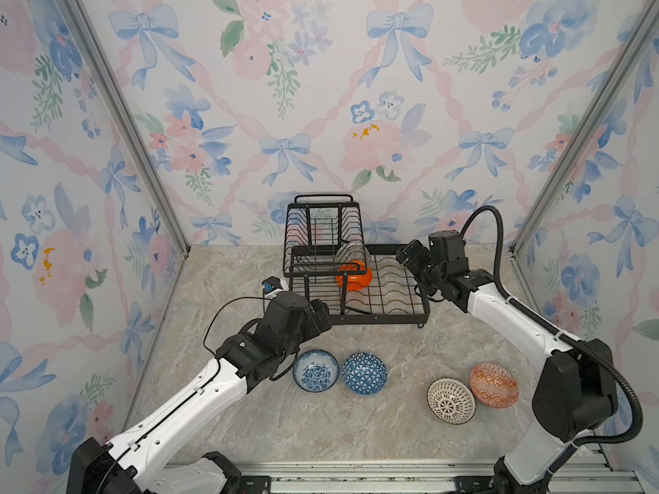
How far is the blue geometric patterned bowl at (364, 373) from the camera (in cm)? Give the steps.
Actual size ~ 11.4 cm
Edge pixels: (345, 383), (384, 363)
Size in the image = sqrt((384 - 345)**2 + (383 - 363)**2) = 44 px
Focal length ~ 350 px
Depth = focal length * actual size / size in the image = 350 * 11.4 / 44 = 90.7 cm
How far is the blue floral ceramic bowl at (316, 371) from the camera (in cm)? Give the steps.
Actual size ~ 11.7 cm
Edge pixels: (300, 387), (332, 355)
Size in the image = sqrt((332 - 300)**2 + (387 - 355)**2) = 45 px
Depth = focal length * actual size / size in the image = 350 * 11.7 / 45 = 91.0 cm
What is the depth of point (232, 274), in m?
1.149
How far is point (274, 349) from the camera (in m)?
0.574
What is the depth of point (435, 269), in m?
0.739
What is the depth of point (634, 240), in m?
0.783
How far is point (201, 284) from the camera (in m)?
1.129
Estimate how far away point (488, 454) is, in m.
0.816
